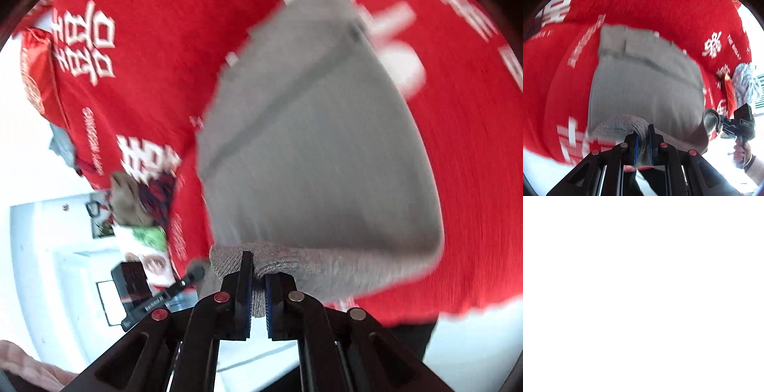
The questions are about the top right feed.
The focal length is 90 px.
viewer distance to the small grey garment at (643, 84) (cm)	22.1
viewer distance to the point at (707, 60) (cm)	47.4
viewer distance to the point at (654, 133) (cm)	9.1
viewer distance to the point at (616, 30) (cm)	24.2
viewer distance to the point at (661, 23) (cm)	27.6
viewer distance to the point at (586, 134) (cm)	16.5
